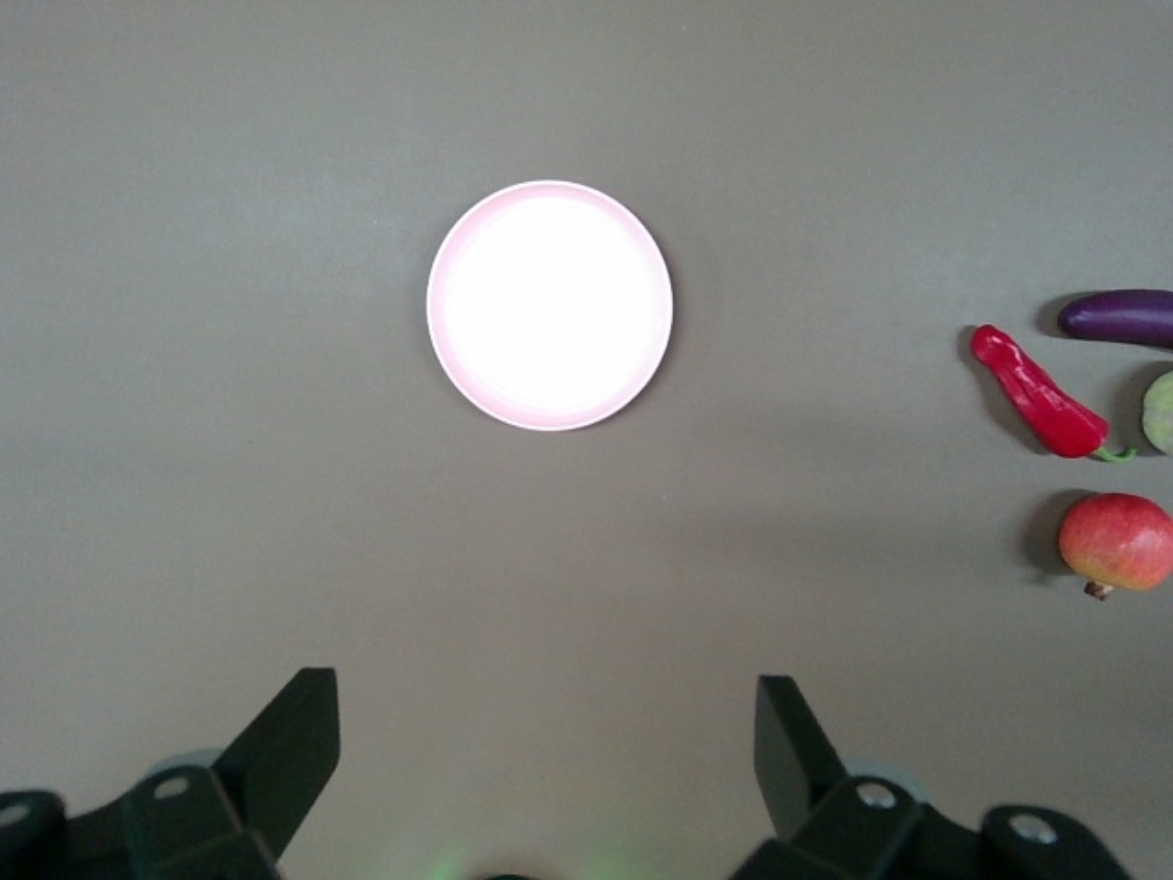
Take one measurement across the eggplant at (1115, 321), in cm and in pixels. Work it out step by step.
Actual size ≈ 4.0 cm
Opposite edges: (1115, 290), (1115, 341)
Apparent size = 341 - 290 = 51 px
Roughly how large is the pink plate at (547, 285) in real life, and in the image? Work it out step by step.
Actual size ≈ 19.8 cm
Opposite edges: (549, 182), (549, 429)
Apparent size = 429 - 182 = 247 px
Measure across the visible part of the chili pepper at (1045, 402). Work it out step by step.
Actual size ≈ 3.4 cm
Opposite edges: (1028, 423), (1058, 388)
Apparent size = sqrt((1058 - 1028)^2 + (423 - 388)^2) = 46 px
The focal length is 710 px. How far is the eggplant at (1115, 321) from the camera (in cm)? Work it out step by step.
Distance = focal length * actual size / apparent size = 710 * 4.0 / 51 = 55.7 cm
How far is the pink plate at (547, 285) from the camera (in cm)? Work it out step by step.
Distance = focal length * actual size / apparent size = 710 * 19.8 / 247 = 56.9 cm
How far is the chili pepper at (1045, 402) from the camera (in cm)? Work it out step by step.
Distance = focal length * actual size / apparent size = 710 * 3.4 / 46 = 52.5 cm
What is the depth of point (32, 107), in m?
0.586
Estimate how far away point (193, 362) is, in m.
0.619
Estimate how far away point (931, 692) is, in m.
0.643
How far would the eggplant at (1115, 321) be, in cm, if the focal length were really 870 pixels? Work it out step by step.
Distance = focal length * actual size / apparent size = 870 * 4.0 / 51 = 68.2 cm
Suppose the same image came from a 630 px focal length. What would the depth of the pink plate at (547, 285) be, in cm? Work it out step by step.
Distance = focal length * actual size / apparent size = 630 * 19.8 / 247 = 50.5 cm
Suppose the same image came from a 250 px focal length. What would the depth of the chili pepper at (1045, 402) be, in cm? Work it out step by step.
Distance = focal length * actual size / apparent size = 250 * 3.4 / 46 = 18.5 cm
